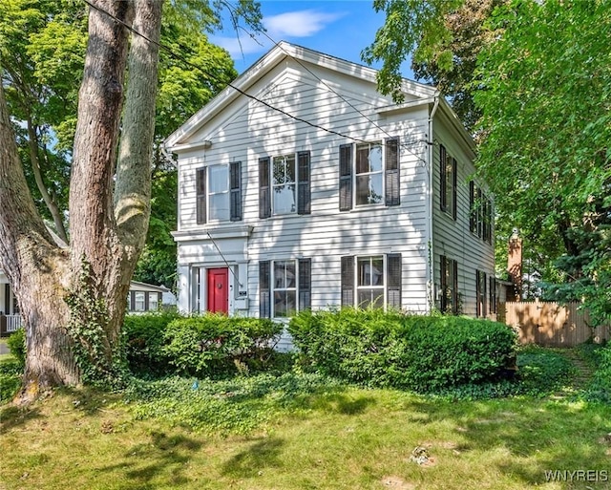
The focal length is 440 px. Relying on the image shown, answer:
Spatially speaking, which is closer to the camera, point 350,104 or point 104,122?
point 104,122

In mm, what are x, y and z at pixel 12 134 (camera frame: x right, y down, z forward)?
(-3967, -1501, 5906)

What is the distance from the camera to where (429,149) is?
31.2 ft

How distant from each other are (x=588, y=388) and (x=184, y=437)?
18.9 feet

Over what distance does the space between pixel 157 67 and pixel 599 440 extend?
7.82 meters

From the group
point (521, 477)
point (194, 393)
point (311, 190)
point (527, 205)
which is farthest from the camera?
point (311, 190)

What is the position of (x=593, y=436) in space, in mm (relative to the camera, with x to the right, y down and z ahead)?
(3007, 1994, 4551)

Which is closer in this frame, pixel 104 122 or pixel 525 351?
pixel 104 122

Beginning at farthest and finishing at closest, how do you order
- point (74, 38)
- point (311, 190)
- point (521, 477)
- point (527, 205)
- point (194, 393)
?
point (74, 38), point (311, 190), point (527, 205), point (194, 393), point (521, 477)

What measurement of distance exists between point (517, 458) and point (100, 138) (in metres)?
6.37

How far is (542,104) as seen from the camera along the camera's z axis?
726cm

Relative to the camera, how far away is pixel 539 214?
11.3 m

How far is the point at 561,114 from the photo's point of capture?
6652 mm

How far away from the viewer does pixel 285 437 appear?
4719mm

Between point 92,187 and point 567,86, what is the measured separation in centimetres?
682

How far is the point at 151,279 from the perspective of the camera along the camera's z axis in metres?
40.8

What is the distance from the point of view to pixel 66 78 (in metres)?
14.5

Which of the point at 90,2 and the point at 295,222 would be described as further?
the point at 295,222

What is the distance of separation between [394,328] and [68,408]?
449 cm

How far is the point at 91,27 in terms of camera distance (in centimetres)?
635

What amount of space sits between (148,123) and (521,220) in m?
8.60

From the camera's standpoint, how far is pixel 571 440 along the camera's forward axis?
4.41 meters

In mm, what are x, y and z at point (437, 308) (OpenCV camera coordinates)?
(2855, 1360, 9406)
